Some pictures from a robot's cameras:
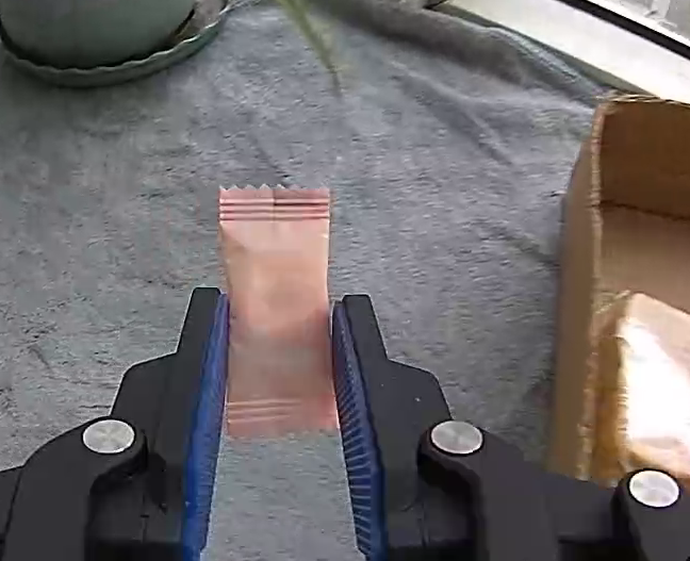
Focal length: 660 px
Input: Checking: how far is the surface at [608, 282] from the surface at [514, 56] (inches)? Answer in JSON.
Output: {"answer_in": 5.7}
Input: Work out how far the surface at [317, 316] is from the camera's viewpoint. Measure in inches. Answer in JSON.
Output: {"answer_in": 5.0}
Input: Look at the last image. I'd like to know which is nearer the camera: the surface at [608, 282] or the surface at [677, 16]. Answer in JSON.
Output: {"answer": "surface at [608, 282]"}
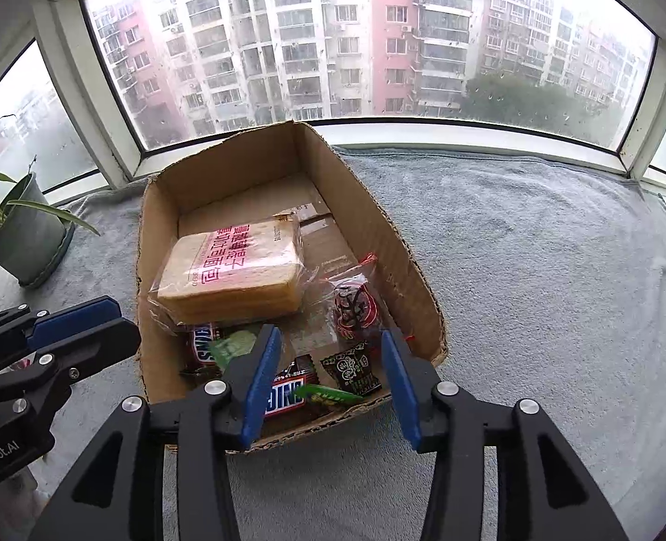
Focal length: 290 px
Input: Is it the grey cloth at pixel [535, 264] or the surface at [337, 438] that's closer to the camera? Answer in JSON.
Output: {"answer": "surface at [337, 438]"}
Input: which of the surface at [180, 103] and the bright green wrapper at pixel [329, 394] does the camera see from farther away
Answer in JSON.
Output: {"answer": "surface at [180, 103]"}
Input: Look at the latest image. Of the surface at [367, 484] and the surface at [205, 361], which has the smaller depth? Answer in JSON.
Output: {"answer": "surface at [367, 484]"}
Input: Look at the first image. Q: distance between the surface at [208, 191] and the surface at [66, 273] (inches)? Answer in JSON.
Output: {"answer_in": 3.0}
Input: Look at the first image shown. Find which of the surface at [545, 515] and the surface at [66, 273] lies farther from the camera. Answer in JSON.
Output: {"answer": "surface at [66, 273]"}
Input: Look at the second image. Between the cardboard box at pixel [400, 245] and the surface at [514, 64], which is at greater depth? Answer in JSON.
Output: {"answer": "surface at [514, 64]"}
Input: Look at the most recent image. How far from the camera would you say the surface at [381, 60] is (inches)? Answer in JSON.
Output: {"answer_in": 10.3}
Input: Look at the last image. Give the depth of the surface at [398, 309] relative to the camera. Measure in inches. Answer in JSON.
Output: {"answer_in": 7.5}
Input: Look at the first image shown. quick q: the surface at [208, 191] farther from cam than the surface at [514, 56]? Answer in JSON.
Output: {"answer": false}
